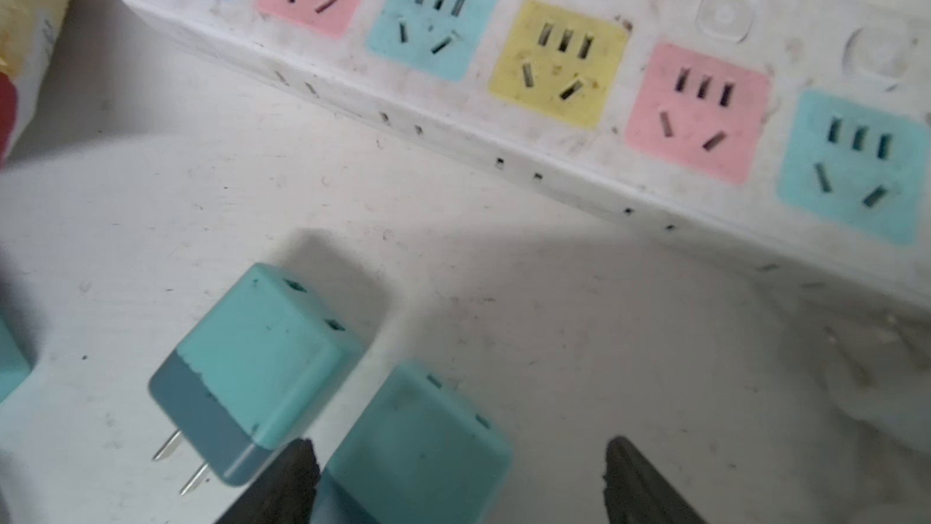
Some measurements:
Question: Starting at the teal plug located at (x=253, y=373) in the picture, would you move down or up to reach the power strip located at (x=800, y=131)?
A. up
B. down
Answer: A. up

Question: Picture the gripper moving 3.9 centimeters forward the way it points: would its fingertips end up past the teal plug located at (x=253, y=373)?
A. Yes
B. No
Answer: A. Yes

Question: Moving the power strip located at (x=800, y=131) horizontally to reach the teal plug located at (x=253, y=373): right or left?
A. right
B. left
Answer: B. left

